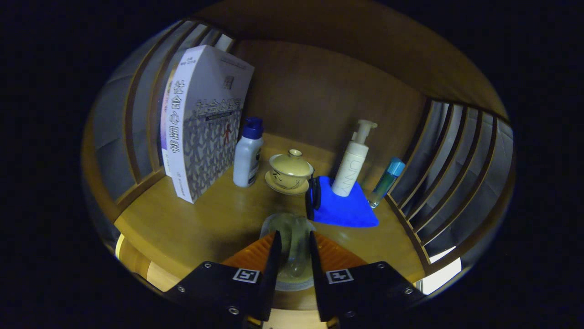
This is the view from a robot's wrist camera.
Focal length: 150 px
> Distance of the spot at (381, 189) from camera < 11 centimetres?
Nope.
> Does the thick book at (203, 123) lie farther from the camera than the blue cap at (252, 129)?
Nope.
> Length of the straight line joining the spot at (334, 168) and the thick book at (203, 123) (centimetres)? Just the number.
30.6
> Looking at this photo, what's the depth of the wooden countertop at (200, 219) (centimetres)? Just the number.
17.0
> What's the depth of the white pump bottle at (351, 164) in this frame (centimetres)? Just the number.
26.8
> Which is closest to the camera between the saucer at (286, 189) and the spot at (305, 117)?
saucer at (286, 189)
